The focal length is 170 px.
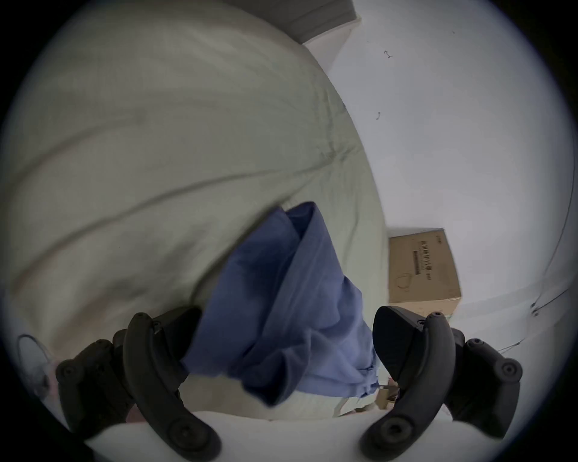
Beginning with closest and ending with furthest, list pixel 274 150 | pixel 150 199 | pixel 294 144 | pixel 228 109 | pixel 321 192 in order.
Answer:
pixel 150 199 < pixel 228 109 < pixel 274 150 < pixel 294 144 < pixel 321 192

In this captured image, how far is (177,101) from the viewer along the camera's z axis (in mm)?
87

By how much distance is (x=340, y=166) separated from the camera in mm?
364

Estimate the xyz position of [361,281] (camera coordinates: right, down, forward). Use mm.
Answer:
(172, 118, 377)

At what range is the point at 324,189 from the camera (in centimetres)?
26.2

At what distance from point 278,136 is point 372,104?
933 millimetres

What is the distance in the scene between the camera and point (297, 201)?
19.3cm

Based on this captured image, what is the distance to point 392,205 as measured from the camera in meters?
1.08

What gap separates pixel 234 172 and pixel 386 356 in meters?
0.16

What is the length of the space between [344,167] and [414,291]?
905 mm

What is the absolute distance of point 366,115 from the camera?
30.33 inches

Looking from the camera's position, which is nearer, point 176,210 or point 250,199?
point 176,210

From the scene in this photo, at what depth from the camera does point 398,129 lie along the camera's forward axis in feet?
2.44

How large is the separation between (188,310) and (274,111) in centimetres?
23.1

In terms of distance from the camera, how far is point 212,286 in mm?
99

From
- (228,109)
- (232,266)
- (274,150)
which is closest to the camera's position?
(232,266)

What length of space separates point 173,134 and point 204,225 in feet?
0.22

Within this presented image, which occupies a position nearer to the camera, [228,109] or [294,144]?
[228,109]

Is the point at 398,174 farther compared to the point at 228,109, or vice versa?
the point at 398,174

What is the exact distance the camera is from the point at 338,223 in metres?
0.29

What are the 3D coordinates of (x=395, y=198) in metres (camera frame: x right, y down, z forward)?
(0.739, -0.230, 1.038)

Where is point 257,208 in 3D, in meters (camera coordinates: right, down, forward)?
(-0.027, -0.020, 0.141)

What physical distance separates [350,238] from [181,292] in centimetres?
31.8
